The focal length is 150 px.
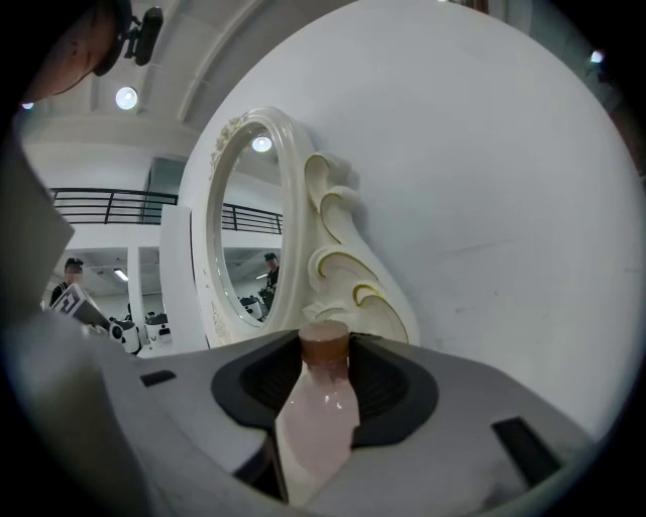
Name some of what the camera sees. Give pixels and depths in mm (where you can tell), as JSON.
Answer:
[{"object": "bottle", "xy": [320, 414]}, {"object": "cap", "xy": [325, 344], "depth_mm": 94}]

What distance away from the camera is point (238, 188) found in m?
0.456

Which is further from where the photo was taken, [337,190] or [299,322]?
[299,322]

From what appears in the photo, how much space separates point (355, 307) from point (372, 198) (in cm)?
14.7

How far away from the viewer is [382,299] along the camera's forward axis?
0.146 m

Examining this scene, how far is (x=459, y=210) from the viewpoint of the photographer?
0.442ft

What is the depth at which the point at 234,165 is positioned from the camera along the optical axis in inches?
18.86

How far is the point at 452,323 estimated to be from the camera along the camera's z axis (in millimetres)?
144

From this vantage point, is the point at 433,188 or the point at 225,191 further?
the point at 225,191

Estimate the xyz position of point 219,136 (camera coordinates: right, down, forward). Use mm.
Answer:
(-376, -427, 397)

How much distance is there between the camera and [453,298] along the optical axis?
145 millimetres

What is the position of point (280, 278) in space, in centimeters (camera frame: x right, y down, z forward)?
(-6.8, 3.4, 22.6)

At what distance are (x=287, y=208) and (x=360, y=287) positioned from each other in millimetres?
148

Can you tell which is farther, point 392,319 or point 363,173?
point 363,173

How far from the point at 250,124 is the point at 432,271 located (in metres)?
0.530

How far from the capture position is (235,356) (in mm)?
61

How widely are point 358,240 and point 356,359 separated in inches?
5.10

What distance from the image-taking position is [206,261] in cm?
48.9
